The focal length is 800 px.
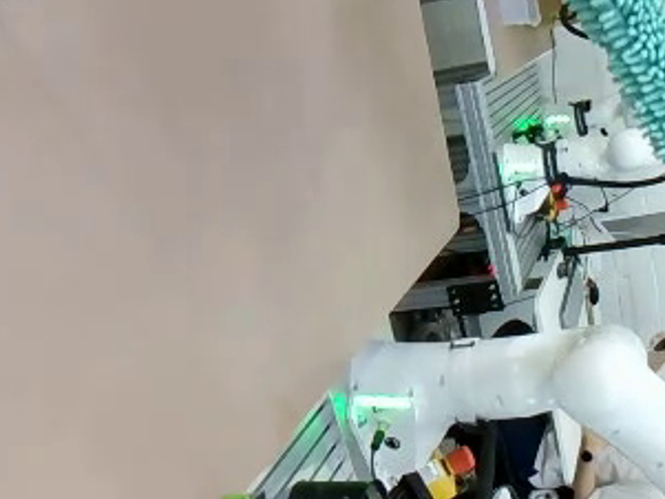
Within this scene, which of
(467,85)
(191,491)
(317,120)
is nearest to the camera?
(191,491)

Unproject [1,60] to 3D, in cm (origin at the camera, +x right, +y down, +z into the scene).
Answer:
(-18.6, -10.4, 41.2)

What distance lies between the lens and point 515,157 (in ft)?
6.840

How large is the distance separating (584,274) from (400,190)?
1862 millimetres

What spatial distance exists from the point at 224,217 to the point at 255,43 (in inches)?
6.55

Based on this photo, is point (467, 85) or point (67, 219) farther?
point (467, 85)

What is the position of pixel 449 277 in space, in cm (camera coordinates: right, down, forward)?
(32.0, 7.5, 217.8)

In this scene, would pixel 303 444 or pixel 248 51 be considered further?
pixel 303 444

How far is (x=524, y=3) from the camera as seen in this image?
2137 mm

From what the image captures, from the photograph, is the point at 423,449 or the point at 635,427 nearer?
the point at 635,427

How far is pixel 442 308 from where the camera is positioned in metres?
2.160

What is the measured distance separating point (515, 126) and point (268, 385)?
1753 mm

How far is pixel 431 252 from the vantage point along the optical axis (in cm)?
103.3

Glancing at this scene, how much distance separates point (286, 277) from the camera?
68.3cm

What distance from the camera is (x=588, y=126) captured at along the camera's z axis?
2.319m

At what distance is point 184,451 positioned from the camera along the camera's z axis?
0.526 metres

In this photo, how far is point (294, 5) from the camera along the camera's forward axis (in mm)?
746

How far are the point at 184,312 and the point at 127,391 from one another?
0.276 feet

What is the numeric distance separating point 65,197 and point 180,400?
16.2 cm

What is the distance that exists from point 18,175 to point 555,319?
2039 millimetres

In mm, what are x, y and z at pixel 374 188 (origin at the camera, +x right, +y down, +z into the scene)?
(45, -67, 882)

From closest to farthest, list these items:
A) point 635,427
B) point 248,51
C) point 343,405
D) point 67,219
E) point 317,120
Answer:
point 67,219 → point 248,51 → point 317,120 → point 635,427 → point 343,405

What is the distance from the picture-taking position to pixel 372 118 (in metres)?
0.895
